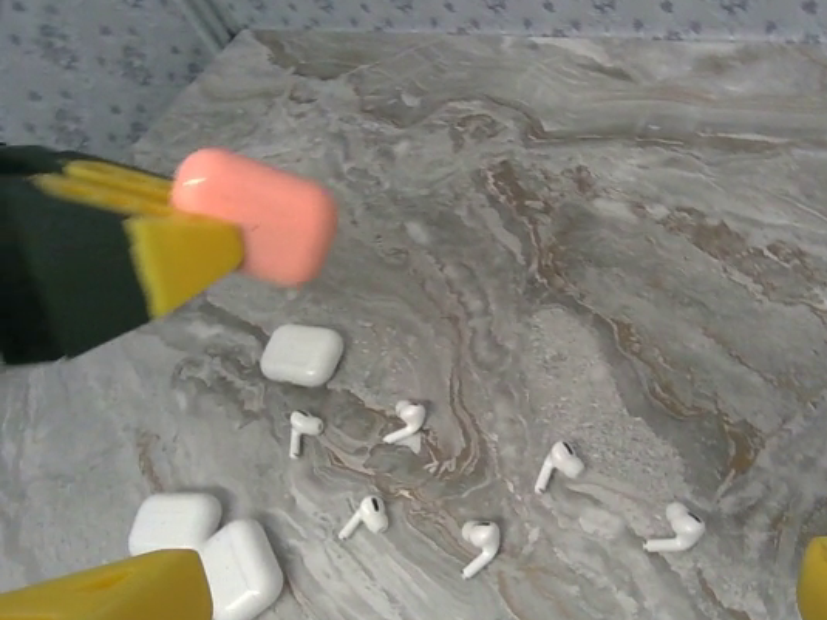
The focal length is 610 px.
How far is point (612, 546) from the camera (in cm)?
32.0
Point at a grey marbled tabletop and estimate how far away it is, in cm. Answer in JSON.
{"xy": [696, 282], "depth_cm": 39.0}
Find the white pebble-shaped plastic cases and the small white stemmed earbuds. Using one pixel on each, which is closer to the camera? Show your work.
White pebble-shaped plastic cases: at (302, 354), depth ≈ 42.8 cm
Small white stemmed earbuds: at (481, 545), depth ≈ 33.0 cm
Depths: 33.0 < 42.8
Closer: small white stemmed earbuds
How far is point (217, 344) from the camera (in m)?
0.484
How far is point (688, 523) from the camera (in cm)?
30.6
